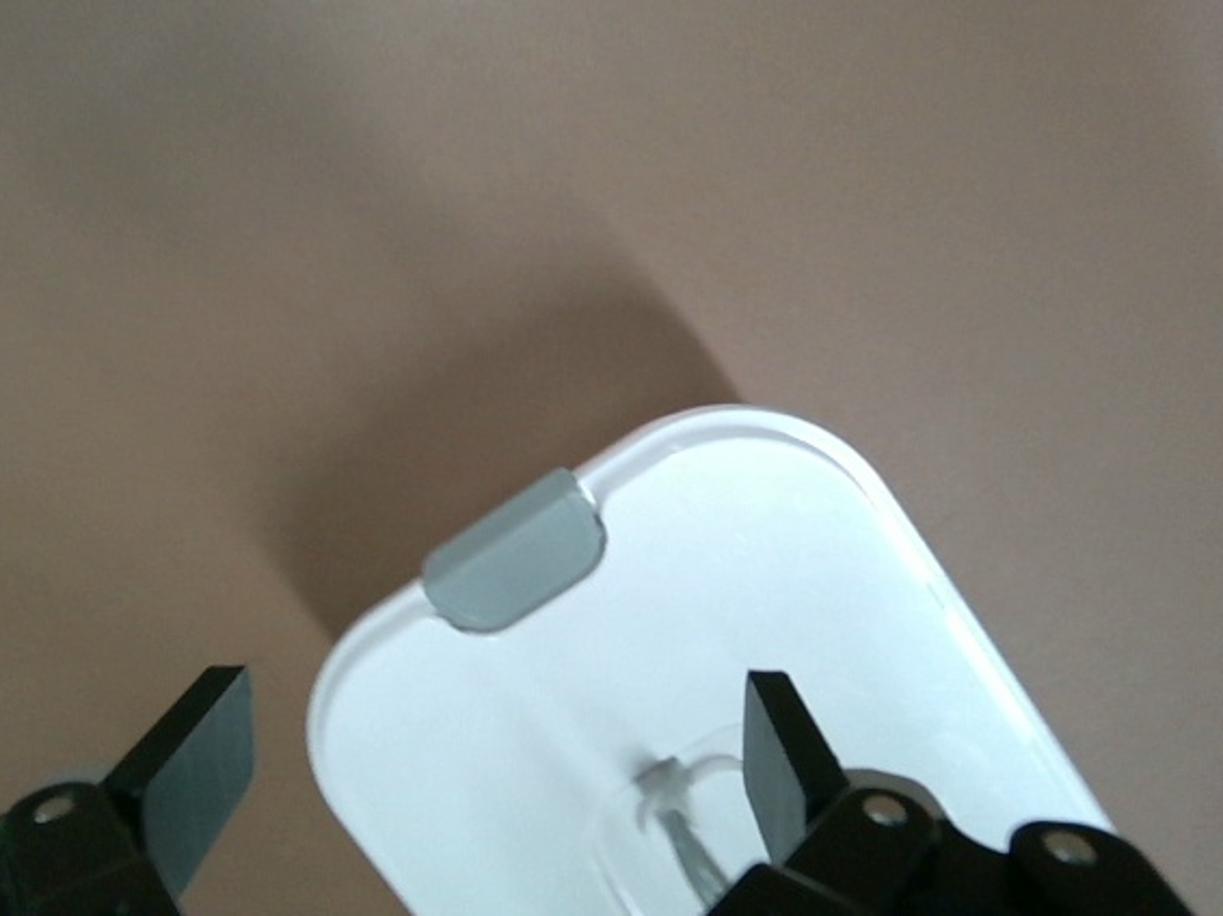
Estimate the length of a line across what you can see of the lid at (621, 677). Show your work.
Actual size ≈ 25.0 cm
Edge pixels: (310, 744), (965, 604)
Size in the image = sqrt((965 - 310)^2 + (744 - 604)^2) = 670 px
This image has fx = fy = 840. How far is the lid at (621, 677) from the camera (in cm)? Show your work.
Depth = focal length * actual size / size in the image = 840 * 25.0 / 670 = 31.3 cm
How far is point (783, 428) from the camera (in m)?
0.299
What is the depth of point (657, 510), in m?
0.302
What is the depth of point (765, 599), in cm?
30.6
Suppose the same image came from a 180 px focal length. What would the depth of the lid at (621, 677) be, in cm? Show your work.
Depth = focal length * actual size / size in the image = 180 * 25.0 / 670 = 6.7 cm
